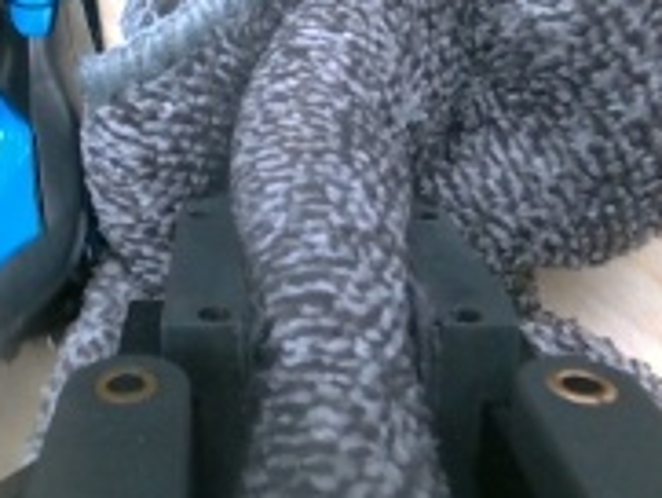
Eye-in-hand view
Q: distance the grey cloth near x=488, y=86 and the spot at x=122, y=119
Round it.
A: 4 cm
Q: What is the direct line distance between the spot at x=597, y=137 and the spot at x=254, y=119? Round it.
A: 4 cm
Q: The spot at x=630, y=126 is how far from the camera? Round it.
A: 9 cm
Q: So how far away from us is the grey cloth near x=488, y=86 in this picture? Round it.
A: 9 cm
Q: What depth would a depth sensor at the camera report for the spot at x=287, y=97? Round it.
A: 8 cm
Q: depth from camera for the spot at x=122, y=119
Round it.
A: 9 cm
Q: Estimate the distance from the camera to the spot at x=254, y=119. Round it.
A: 8 cm
